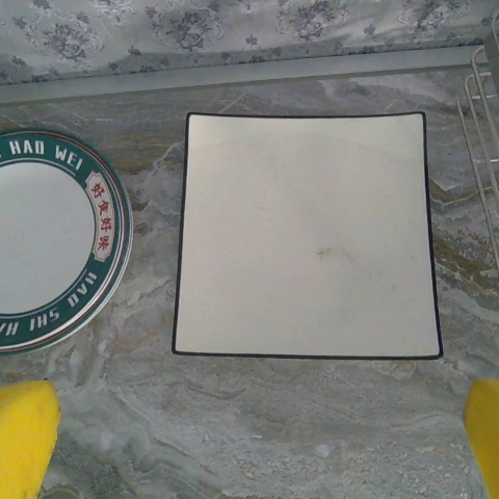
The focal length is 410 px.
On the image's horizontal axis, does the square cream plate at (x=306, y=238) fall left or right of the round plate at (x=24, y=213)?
right
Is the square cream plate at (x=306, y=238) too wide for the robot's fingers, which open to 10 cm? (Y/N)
Y.
